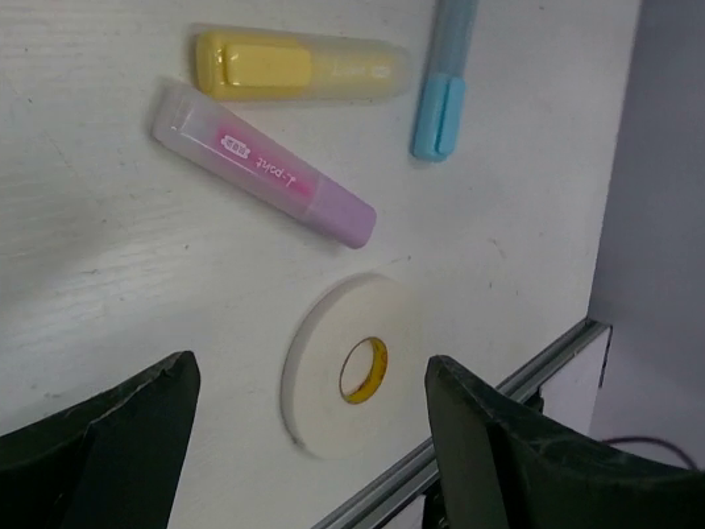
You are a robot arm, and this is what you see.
To hide the yellow highlighter at (x=243, y=63), which half of the photo should you cover, the right or left? Answer: left
To keep the white tape roll from colliding with the pink highlighter at (x=194, y=125), which sideways direction in the image should it not be moved, left or right? Answer: left
In a frame centered on the yellow highlighter at (x=243, y=63) with image x pointing right, is the x coordinate of the white tape roll positive or negative? Answer: positive
To push the pink highlighter at (x=194, y=125) off the farther of the photo's left and right edges, which side of it do I poke, left or right? Answer: left
In a depth map from this camera where larger values mean farther, would the light blue highlighter at (x=442, y=96) have a larger value than the yellow highlighter at (x=243, y=63)? Answer: yes
